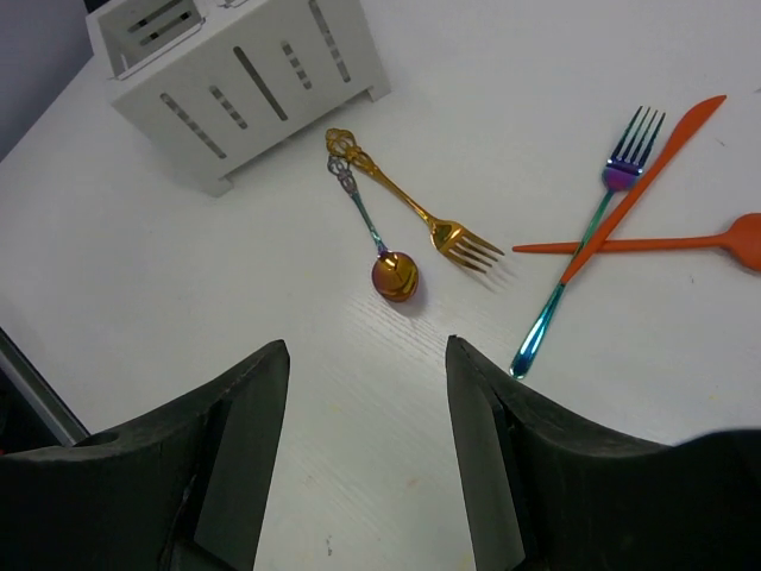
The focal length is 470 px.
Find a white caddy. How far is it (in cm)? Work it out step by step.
Position in the image: (238, 74)
Edges: (111, 98), (378, 98)
Size in pixels = 378 - 111 = 267 px
Real size: about 21.1 cm
Distance = focal length * real size / size in pixels = 470 * 21.1 / 267 = 37.1 cm
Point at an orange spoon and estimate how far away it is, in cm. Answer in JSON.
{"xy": [648, 245], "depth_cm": 31.3}
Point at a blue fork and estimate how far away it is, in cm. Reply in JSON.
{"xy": [583, 242], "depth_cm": 32.4}
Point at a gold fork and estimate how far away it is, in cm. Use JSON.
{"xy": [447, 233], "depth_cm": 35.7}
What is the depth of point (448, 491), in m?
0.300
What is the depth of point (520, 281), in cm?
33.3
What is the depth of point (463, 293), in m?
0.341
